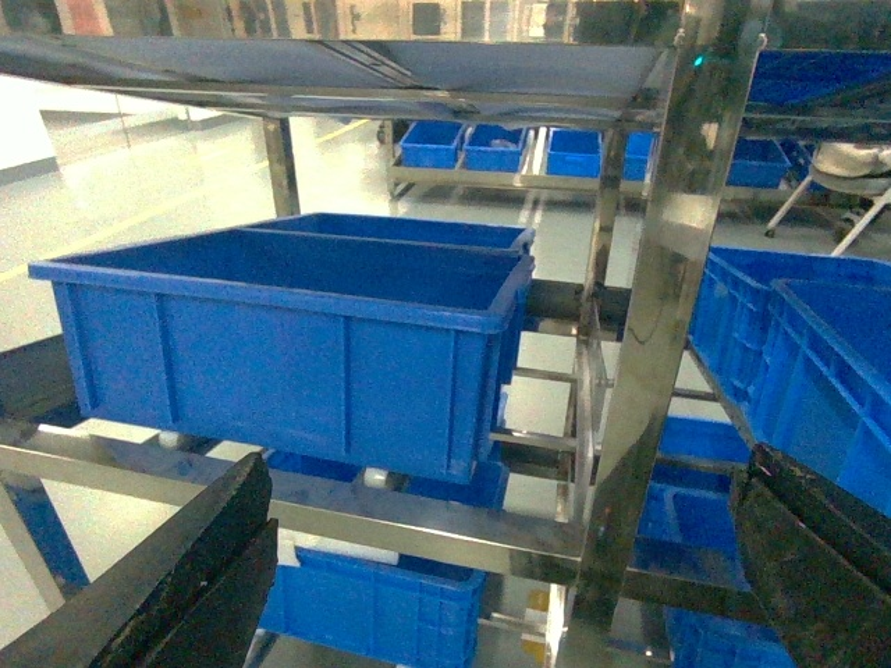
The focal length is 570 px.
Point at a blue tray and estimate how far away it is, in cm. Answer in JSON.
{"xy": [341, 348], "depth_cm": 50.2}
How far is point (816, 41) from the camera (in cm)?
27.2
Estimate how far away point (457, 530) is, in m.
0.488
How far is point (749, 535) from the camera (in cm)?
9.5
